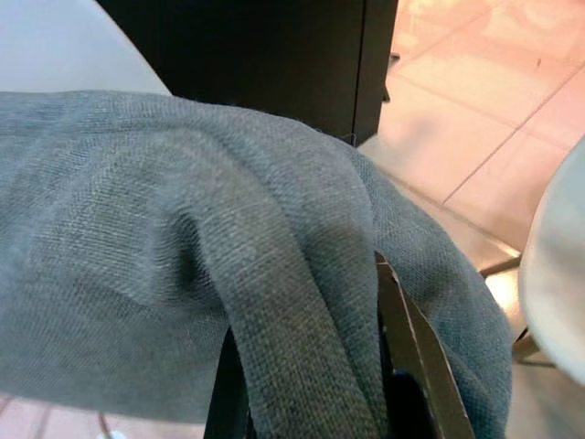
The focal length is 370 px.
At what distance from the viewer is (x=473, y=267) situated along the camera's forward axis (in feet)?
0.406

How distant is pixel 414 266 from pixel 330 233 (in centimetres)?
5.1

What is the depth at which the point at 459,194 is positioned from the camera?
111.4 cm

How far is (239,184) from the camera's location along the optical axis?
0.070 m

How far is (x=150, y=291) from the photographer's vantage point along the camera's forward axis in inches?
2.85

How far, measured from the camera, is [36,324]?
0.091 m

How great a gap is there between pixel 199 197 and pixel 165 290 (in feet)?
0.066

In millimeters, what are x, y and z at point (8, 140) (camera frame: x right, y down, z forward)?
(-80, -22, 104)

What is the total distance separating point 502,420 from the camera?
3.77 inches

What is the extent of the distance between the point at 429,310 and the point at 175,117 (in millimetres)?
90

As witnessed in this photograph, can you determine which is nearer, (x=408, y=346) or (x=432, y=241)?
(x=408, y=346)

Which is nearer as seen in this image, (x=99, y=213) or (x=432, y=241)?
(x=99, y=213)

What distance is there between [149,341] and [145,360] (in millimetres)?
11

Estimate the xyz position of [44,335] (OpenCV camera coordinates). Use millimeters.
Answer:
(-64, 30, 94)

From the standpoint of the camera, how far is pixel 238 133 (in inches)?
3.12

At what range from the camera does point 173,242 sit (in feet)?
0.225

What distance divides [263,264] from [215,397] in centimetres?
2.4

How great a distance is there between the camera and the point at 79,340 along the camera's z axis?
95mm

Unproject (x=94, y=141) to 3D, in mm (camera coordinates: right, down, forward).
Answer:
(-48, -18, 88)

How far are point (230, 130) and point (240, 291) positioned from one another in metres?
0.037

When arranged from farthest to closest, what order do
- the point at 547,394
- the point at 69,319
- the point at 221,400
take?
the point at 547,394
the point at 69,319
the point at 221,400

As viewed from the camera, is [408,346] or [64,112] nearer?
[408,346]

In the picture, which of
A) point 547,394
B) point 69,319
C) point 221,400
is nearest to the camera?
point 221,400
